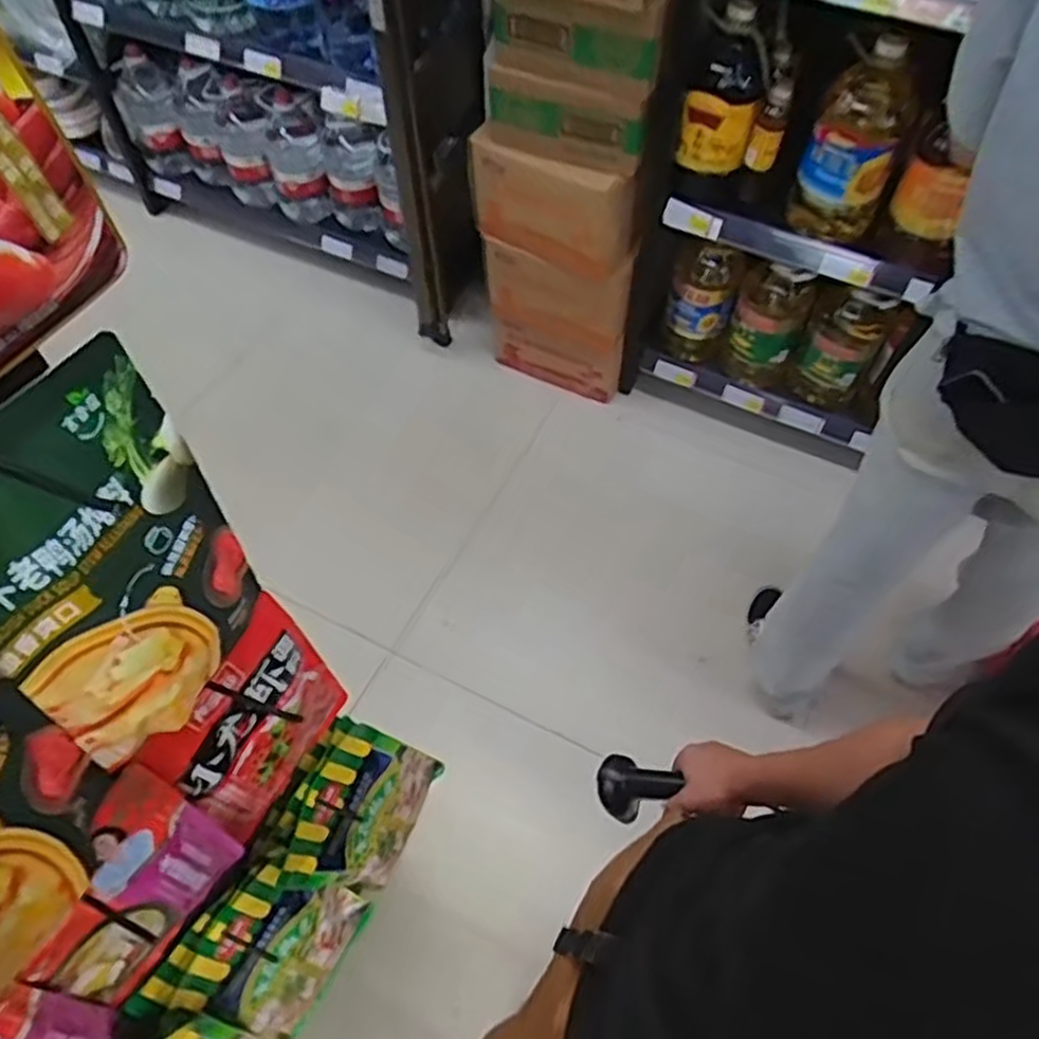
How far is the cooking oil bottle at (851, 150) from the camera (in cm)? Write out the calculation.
Opposite edges: (899, 33), (815, 239)
Actual span ≈ 34.9 cm
Apparent span = √((899 − 815)² + (239 − 33)²) = 222 px
Focal length ≈ 790 px
Distance = focal length × actual span ÷ apparent span = 790 × 34.9 ÷ 222 = 124.2 cm
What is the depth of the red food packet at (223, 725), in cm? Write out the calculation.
Opposite edges: (310, 641), (187, 800)
Actual span ≈ 18.3 cm
Apparent span = √((310 − 187)² + (800 − 641)²) = 201 px
Distance = focal length × actual span ÷ apparent span = 790 × 18.3 ÷ 201 = 71.9 cm
